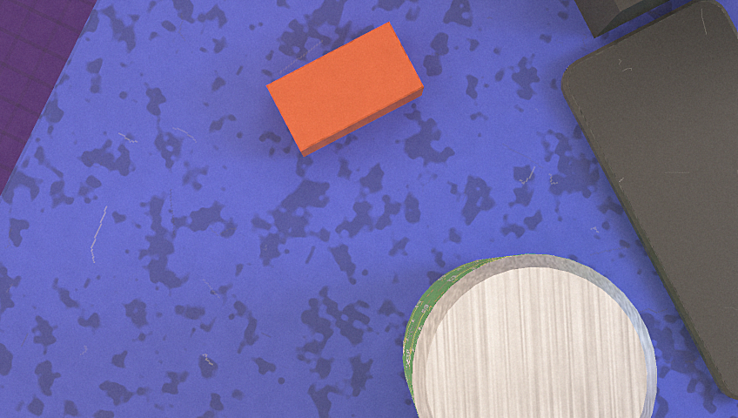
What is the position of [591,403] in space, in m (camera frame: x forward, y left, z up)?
(0.360, -0.066, -0.058)

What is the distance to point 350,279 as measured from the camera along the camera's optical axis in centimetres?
47.2

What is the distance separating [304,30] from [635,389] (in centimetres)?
20.0

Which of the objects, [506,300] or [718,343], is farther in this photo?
[718,343]

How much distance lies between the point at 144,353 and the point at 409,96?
14.3 centimetres

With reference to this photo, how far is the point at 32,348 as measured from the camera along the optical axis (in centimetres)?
47.0

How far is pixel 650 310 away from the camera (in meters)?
0.471

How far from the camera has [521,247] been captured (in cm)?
47.2

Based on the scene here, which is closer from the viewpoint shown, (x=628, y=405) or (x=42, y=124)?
(x=628, y=405)

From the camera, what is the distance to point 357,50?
17.85 inches

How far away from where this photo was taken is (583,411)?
360 mm

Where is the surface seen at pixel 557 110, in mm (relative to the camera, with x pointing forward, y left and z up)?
(475, -74, 39)

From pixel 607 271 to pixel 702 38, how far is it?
3.83 inches

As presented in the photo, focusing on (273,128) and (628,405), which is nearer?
(628,405)

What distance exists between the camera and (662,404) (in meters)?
0.469

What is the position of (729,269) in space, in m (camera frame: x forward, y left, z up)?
(0.463, -0.138, -0.023)

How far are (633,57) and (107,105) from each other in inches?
8.12

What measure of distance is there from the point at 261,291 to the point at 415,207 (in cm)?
6.8

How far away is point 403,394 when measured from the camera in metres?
0.469

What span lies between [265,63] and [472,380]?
0.174 m

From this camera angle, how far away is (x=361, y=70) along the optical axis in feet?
1.486
